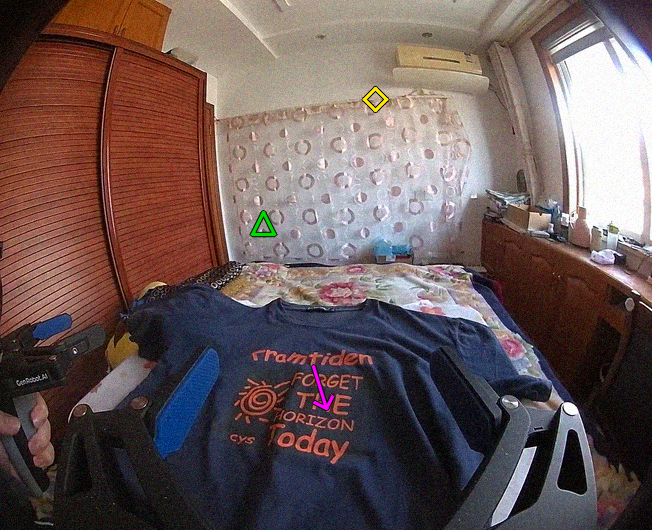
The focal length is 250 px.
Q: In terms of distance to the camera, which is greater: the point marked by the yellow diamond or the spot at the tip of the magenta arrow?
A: point marked by the yellow diamond
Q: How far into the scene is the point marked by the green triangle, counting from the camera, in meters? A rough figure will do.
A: 2.2
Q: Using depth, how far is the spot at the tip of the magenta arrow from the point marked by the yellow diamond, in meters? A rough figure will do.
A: 2.2
